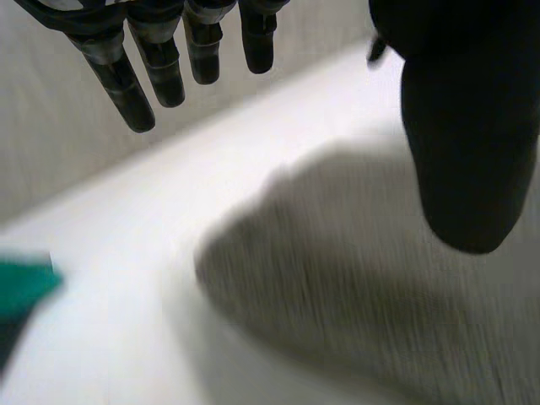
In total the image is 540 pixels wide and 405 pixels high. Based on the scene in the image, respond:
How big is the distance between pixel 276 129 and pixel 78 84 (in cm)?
36.1

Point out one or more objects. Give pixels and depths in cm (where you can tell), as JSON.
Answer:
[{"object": "green cloth", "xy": [24, 288], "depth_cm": 29.4}, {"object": "towel", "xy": [363, 288]}]

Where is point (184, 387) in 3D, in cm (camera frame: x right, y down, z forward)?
(-5.3, 11.2, 20.2)

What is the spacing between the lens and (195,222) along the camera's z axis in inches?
14.44

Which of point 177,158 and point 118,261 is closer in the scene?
point 118,261

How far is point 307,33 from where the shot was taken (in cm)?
79.4

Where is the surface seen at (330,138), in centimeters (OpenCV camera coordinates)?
(7.8, -8.8, 43.7)

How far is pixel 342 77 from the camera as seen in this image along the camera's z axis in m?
0.695

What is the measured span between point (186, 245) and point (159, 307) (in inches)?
3.04

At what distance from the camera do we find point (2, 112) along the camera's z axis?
0.534 m

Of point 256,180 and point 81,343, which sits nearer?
point 81,343

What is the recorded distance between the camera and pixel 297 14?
2.512 feet

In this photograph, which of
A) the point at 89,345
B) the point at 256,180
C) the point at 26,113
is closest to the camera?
the point at 89,345

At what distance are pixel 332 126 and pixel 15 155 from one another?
52.9cm

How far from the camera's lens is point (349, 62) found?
0.792 meters

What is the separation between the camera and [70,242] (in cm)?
43.6

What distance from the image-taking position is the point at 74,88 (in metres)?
0.576

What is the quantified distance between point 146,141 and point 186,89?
5.25 inches
